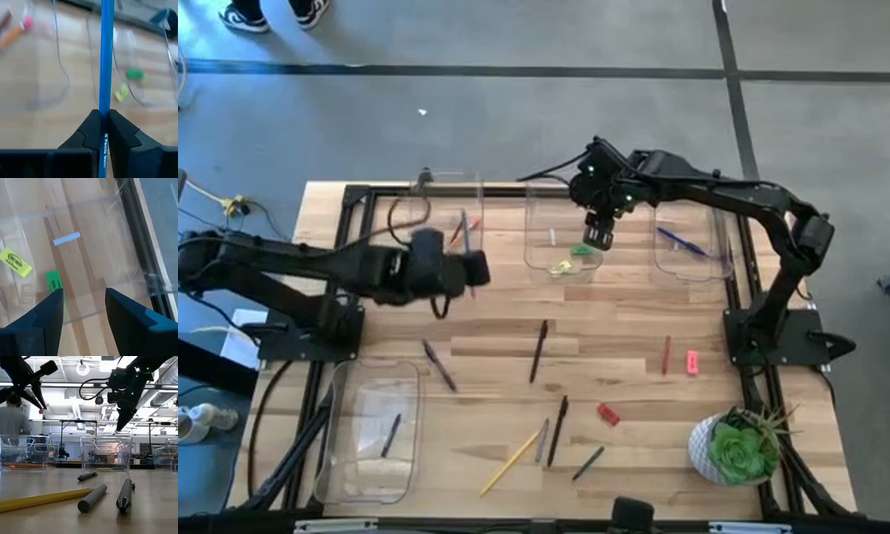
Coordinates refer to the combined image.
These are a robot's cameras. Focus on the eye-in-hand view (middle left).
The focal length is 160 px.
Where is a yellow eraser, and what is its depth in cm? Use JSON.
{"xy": [15, 260], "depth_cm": 23.9}
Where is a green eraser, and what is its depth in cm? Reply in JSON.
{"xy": [54, 282], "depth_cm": 24.5}
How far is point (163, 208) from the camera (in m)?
0.284
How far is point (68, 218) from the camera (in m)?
0.260
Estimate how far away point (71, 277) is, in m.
0.254
